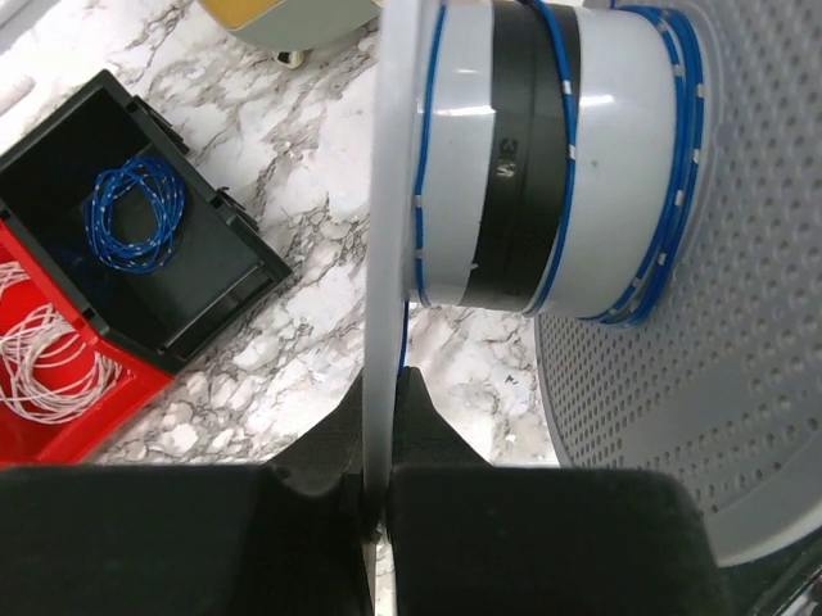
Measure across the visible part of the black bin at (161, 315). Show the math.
Real size ≈ 18.2 cm
Edges: (41, 124), (222, 330)
Apparent size = √((222 - 41)² + (330 - 124)²) = 274 px
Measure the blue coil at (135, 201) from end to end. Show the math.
Real size ≈ 9.4 cm
Edges: (117, 268), (147, 157)
Apparent size = √((147 - 117)² + (268 - 157)²) = 115 px
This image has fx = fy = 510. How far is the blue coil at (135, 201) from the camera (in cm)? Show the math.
Distance from the camera = focal length · real size / apparent size = 510 · 9.4 / 115 = 41.7 cm
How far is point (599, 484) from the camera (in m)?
0.033
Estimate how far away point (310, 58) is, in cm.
41.9
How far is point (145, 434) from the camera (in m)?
0.404
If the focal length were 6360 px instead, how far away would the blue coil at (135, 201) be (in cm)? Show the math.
Distance from the camera = focal length · real size / apparent size = 6360 · 9.4 / 115 = 519.9 cm
